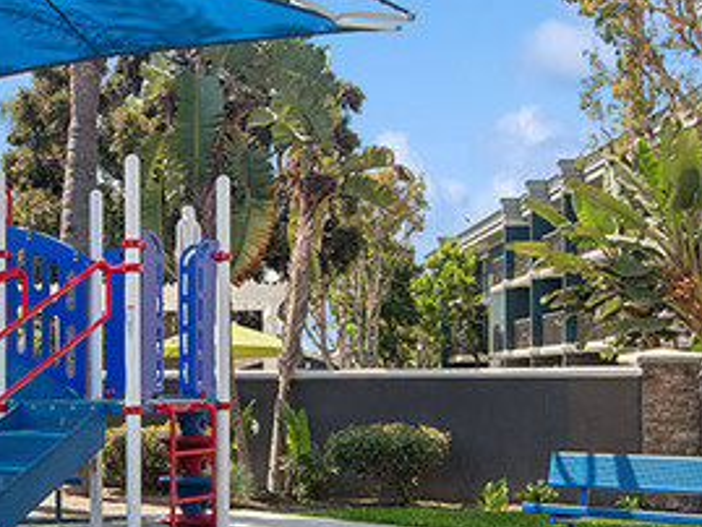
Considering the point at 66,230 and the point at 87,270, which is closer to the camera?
the point at 87,270

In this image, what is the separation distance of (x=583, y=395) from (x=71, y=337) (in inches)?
386

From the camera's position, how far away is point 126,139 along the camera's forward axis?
3086cm

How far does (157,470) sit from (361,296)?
32354mm

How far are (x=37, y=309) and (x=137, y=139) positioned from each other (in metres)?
21.5

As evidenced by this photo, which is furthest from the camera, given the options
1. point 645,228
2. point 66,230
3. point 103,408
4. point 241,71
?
point 241,71

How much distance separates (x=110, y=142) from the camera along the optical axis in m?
32.5

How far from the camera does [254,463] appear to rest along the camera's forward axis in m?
20.5

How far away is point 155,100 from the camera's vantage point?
102 ft

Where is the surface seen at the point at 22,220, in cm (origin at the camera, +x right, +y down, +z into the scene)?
(-806, -107, 3209)

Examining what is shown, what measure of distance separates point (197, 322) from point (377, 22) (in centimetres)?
285

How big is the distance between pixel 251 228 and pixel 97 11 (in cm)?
1025

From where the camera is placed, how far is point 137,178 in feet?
32.4

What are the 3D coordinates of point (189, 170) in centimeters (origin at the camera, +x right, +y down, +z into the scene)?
(-275, -157, 2252)

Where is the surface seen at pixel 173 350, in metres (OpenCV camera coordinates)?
(-3.19, 1.56, 23.64)

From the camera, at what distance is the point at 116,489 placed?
64.2ft

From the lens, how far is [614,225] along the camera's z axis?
2216 centimetres

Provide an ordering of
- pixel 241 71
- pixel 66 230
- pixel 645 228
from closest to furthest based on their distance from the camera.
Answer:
pixel 66 230 < pixel 645 228 < pixel 241 71

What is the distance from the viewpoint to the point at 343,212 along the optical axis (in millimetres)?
34127

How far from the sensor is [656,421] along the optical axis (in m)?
17.6

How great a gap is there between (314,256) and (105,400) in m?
23.0

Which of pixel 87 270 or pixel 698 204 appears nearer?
pixel 87 270

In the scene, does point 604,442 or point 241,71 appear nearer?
point 604,442
